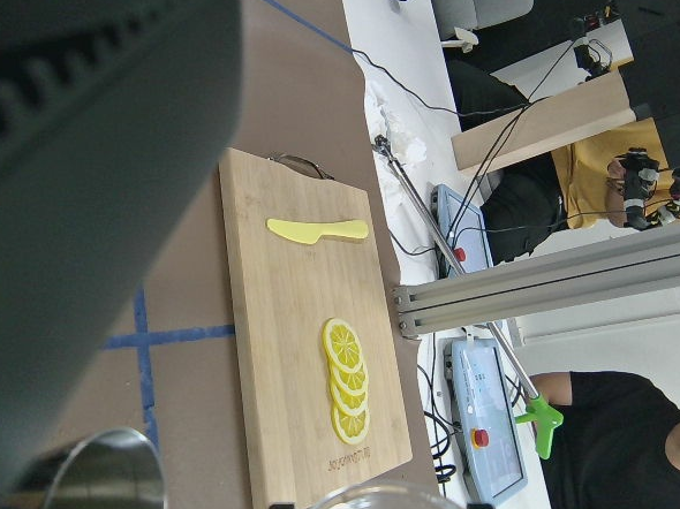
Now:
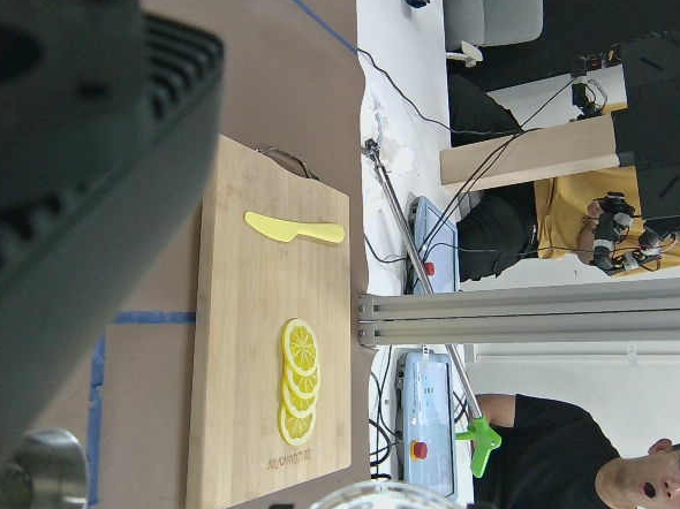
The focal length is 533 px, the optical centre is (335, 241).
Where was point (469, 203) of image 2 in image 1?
[489, 184]
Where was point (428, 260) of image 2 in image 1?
[457, 247]
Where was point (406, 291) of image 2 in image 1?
[440, 279]
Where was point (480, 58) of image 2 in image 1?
[475, 41]
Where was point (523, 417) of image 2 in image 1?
[581, 394]
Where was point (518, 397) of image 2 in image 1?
[572, 375]
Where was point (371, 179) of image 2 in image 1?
[387, 174]
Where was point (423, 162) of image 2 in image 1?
[436, 151]
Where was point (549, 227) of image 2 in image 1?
[574, 195]
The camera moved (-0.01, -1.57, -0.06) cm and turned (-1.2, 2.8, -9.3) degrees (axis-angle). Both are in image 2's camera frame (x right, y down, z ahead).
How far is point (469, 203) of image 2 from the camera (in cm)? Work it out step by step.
Match in image 1: (489, 184)
Lens distortion: small
With the camera's turn undone = (489, 184) rotated by (1.2, -2.8, 9.3) degrees = (469, 197)
Disparity in y = 197 - 203 = -6 px, too small to triangulate
Depth ≈ 165.4 cm
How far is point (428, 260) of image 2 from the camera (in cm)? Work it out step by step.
Match in image 1: (457, 247)
Lens distortion: small
With the camera's turn undone = (457, 247) rotated by (1.2, -2.8, 9.3) degrees = (428, 253)
Disparity in y = 253 - 260 = -7 px, too small to triangulate
Depth ≈ 112.9 cm
